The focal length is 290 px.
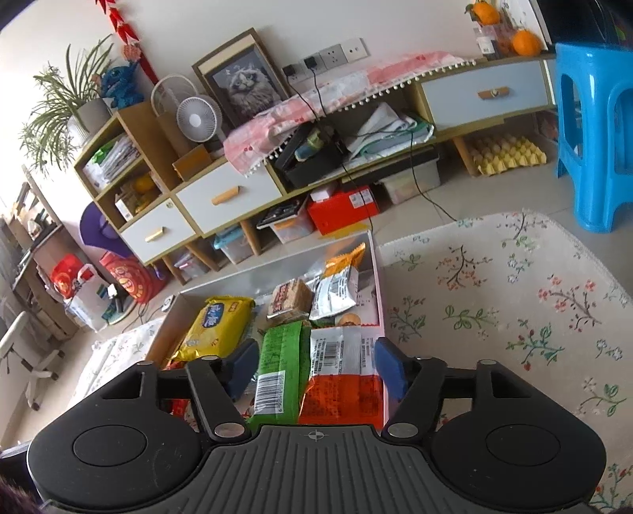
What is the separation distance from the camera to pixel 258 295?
324 mm

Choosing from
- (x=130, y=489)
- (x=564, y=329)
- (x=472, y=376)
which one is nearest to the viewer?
(x=130, y=489)

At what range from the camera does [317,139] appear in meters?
0.820

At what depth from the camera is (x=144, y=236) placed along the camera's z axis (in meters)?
1.099

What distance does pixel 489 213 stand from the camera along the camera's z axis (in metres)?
0.745

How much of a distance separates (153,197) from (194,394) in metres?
1.288

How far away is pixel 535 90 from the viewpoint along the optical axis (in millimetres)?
631

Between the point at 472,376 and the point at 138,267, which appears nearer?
the point at 472,376

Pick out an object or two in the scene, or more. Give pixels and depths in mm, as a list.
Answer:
- green packet (283,368): 190 mm
- orange-and-white packet (342,376): 168 mm

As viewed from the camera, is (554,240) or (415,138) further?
(415,138)

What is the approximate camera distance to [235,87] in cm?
94.8

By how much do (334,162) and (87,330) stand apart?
202.4cm

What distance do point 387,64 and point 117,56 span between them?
115.8cm

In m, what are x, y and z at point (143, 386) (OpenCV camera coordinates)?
(-0.048, 0.032, 0.068)

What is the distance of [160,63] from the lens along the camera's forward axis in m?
0.880

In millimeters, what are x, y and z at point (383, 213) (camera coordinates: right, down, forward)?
(226, -203, 981)

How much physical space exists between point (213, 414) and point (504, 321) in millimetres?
204

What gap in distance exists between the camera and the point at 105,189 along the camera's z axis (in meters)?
0.971
